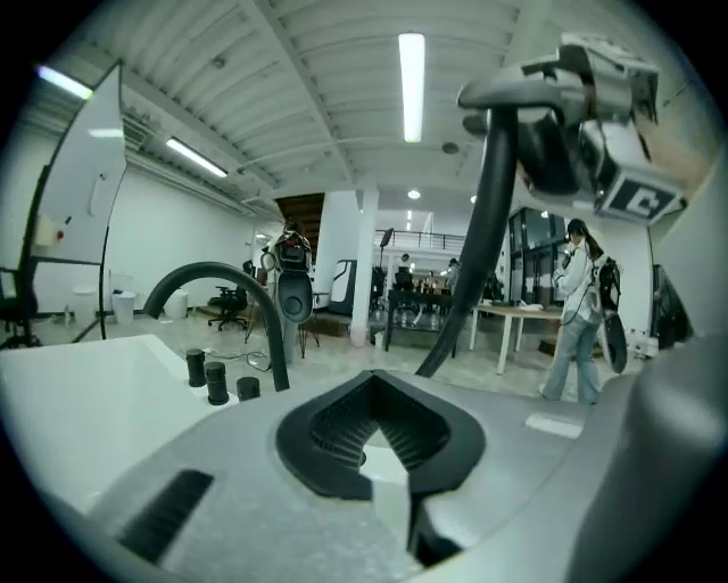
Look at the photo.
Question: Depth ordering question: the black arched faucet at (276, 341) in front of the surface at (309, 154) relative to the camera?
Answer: yes

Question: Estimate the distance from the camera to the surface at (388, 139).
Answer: 178 cm

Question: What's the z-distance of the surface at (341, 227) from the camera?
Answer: 341 cm

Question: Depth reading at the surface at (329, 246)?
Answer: 320 cm

